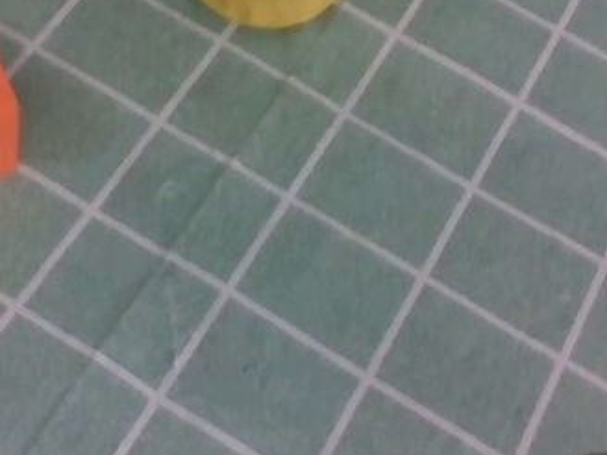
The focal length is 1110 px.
Prompt: Work out how far the spot at pixel (469, 152) is from the camera's viewpoint. Measure in inches. Round it.
Response: 15

Prompt: Which would the camera see as farther away: the spot at pixel (526, 259) or the spot at pixel (221, 383)?
Response: spot at pixel (526, 259)

Prompt: Tell me the distance between the camera and the spot at pixel (176, 315). Measure in inches. Round it.
Response: 13

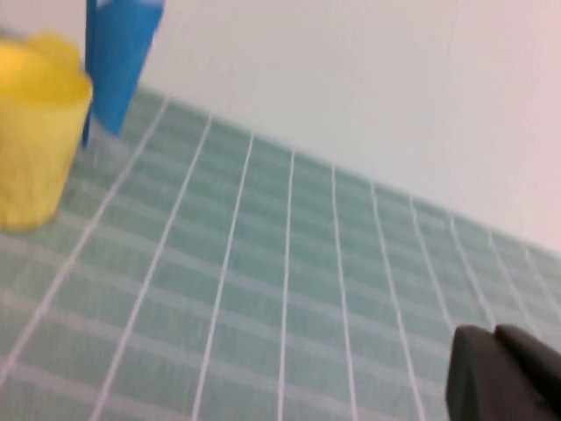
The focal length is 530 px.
Prompt: Work out how far the yellow matte plastic tumbler seen at (35, 132) is from the camera's viewpoint. Measure in inches. Round it.
Response: 12

Prompt: Which would the camera see as farther away: the spot at pixel (176, 98) or the spot at pixel (141, 17)?
Response: spot at pixel (176, 98)

Prompt: Tell me the distance between the camera and the spot at pixel (472, 14). Measure in inches. Round it.
Response: 21

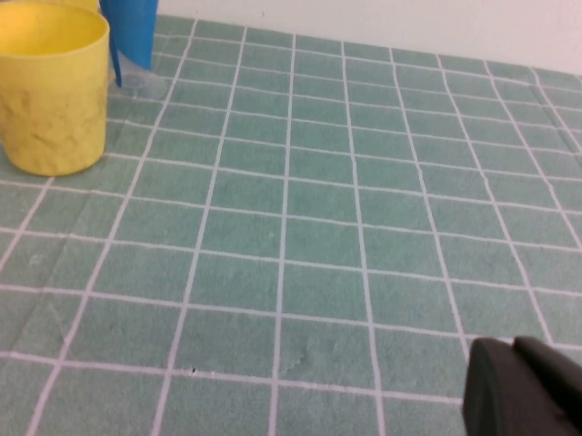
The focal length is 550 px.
Prompt: Work out how far the spot at pixel (229, 31) is from the camera's viewpoint. Measure in inches. Round it.
Response: 22

Prompt: Which would the camera see as farther away: the spot at pixel (197, 145) or the yellow cup seen at (53, 86)?
Response: spot at pixel (197, 145)

Prompt: Tell me the distance between the camera and the spot at pixel (498, 82). Measure in inches. Round it.
Response: 22

